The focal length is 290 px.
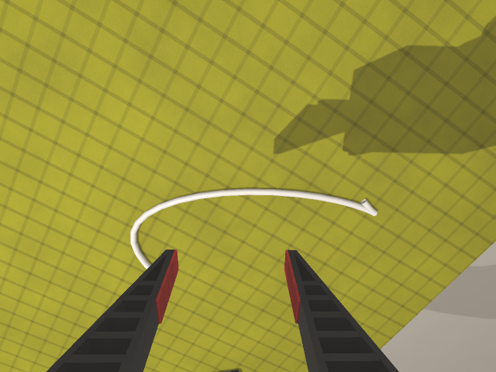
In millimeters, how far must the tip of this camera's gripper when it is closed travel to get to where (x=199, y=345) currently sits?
219

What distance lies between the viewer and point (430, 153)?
220 mm

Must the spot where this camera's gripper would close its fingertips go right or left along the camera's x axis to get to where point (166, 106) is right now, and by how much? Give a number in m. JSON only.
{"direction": "left", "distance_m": 0.052}

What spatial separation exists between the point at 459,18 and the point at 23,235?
1.215 feet

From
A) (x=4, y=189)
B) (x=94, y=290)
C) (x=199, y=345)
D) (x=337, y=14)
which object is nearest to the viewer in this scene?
(x=337, y=14)

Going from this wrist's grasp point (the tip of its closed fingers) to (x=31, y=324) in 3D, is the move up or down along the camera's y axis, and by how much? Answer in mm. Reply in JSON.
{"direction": "down", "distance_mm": 105}

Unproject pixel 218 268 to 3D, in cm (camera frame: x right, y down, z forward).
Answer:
(-2.7, 7.4, 25.8)

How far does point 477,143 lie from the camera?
217 millimetres

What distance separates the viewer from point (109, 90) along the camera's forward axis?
0.20m

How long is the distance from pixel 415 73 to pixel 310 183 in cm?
10.6

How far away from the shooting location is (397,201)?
0.23 meters

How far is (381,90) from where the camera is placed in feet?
0.67

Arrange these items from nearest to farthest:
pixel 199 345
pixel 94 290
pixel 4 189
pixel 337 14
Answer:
pixel 337 14 → pixel 4 189 → pixel 94 290 → pixel 199 345

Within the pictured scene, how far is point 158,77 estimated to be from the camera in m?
0.20

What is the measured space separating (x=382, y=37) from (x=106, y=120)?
0.20 meters

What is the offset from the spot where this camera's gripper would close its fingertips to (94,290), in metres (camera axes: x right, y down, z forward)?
(-0.137, 0.067, 0.144)

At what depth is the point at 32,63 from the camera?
198mm

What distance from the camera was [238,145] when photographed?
21.8 centimetres

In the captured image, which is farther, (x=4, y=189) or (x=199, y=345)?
(x=199, y=345)

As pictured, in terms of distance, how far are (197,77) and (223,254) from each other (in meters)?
0.15

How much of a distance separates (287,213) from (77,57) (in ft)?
0.63

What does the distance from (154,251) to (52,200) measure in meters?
0.09

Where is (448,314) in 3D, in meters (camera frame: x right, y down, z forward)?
(0.755, 0.484, 1.074)

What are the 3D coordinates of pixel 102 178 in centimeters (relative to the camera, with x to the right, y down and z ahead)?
(-11.6, -0.6, 22.8)

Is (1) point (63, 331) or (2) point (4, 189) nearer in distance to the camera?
(2) point (4, 189)

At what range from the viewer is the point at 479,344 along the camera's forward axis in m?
1.13

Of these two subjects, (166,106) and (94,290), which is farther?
(94,290)
